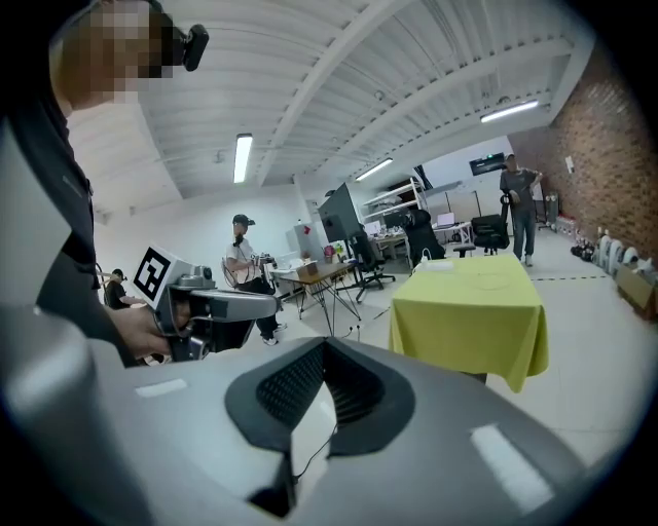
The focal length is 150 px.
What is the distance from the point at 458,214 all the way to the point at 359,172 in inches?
131.64

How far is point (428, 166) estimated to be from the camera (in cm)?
559.1

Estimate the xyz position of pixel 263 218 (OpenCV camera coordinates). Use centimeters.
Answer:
(-144.3, -92.1, 325.3)

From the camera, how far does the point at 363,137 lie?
2.458 meters

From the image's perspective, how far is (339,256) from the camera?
3548mm

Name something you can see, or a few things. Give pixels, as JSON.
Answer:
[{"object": "table", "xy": [473, 309]}]

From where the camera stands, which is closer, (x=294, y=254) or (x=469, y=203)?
(x=294, y=254)

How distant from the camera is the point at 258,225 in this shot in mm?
3189

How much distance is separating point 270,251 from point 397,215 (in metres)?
3.138

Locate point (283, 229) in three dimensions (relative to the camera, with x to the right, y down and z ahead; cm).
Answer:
(-104.6, -69.4, 347.5)

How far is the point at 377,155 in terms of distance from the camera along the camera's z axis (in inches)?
142.13

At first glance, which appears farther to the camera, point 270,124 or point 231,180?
point 231,180

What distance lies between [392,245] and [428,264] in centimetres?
365.8

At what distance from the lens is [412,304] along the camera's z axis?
0.614 metres

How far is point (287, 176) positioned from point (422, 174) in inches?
228.23

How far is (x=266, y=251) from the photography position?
3.248 meters

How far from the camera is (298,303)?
298.2 cm

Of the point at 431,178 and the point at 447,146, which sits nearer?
the point at 447,146
